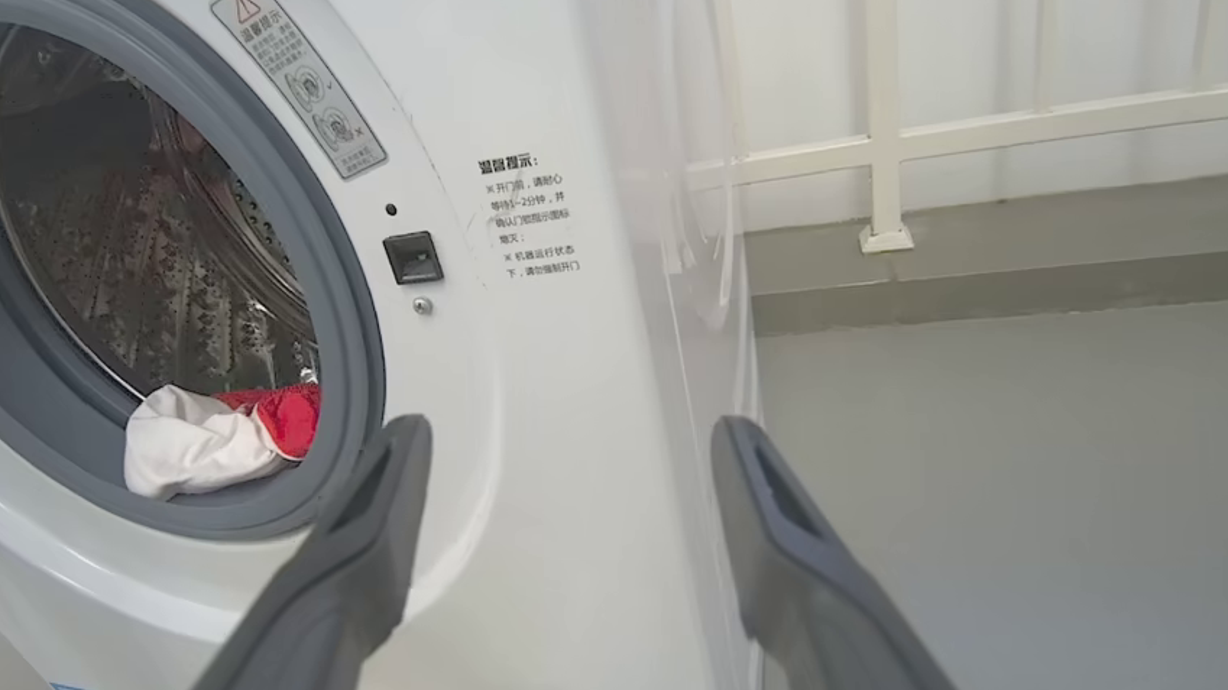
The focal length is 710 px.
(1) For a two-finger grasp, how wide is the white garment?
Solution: Somewhere near 3.4in.
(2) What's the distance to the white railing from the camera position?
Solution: It's roughly 39.0in from the lens.
